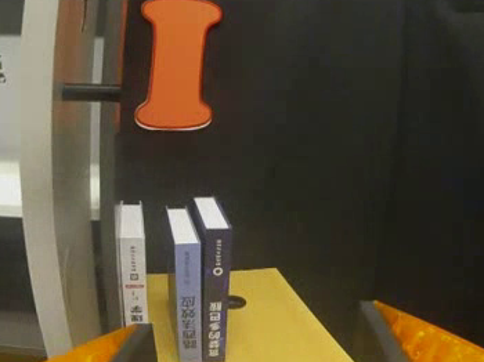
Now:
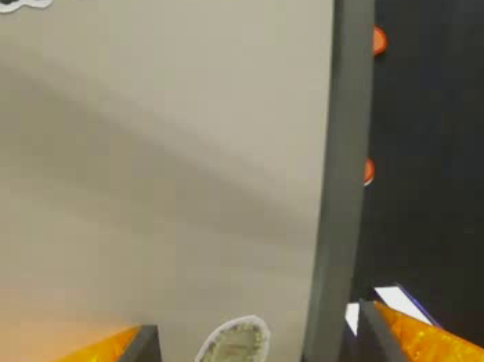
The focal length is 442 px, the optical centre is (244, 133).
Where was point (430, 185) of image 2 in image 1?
[256, 129]
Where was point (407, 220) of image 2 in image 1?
[234, 154]
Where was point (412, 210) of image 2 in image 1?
[242, 148]
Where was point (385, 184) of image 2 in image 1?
[216, 126]
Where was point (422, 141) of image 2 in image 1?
[248, 94]
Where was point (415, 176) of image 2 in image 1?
[242, 121]
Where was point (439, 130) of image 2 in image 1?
[262, 85]
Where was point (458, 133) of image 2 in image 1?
[279, 87]
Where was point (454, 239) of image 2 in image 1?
[280, 172]
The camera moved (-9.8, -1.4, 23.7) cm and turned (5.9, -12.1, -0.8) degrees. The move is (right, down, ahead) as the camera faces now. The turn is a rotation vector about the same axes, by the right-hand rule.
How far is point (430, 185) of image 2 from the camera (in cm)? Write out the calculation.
Match in image 1: (256, 129)
Lens distortion: too large to triangulate
Depth by eye: about 75.1 cm
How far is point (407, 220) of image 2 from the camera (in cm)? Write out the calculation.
Match in image 1: (234, 154)
Lens distortion: too large to triangulate
Depth by eye: about 75.1 cm
